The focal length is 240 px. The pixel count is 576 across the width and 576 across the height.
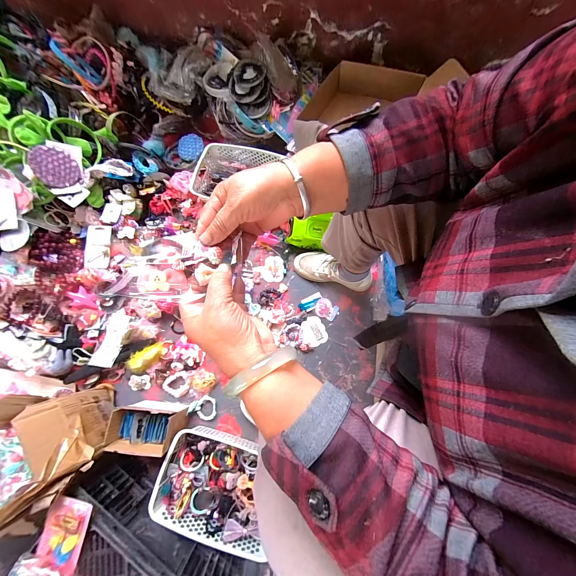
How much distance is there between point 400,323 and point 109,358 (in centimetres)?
75.5

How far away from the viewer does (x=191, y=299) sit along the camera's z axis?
0.818 ft

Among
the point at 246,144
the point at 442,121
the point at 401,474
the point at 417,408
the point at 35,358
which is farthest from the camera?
the point at 246,144

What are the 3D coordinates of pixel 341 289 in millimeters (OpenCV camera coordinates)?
(168, 5, 768)

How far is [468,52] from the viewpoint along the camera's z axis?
838mm

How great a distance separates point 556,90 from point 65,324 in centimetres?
100.7

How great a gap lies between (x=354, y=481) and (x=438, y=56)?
4.198ft

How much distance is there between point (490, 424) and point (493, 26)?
1205 millimetres

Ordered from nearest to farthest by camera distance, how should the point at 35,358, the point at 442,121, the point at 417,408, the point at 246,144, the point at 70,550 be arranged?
the point at 442,121
the point at 417,408
the point at 70,550
the point at 35,358
the point at 246,144

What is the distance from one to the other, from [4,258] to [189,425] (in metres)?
0.69

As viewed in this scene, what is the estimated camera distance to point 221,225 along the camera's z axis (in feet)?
0.81

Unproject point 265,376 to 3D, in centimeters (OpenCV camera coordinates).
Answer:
(-1.9, 7.4, 20.5)

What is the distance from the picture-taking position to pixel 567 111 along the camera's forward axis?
0.15m

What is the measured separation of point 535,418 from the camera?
0.15 m

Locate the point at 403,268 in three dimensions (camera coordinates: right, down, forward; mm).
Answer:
(181, -31, 381)

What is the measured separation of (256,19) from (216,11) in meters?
0.14

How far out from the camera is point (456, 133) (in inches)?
9.61

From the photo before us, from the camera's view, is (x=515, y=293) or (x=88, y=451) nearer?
(x=515, y=293)

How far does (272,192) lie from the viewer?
0.24 m

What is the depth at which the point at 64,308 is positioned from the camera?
0.68 m

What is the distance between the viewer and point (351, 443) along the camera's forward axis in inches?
7.51

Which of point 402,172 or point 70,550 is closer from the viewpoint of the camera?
point 402,172

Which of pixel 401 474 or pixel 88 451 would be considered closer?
pixel 401 474
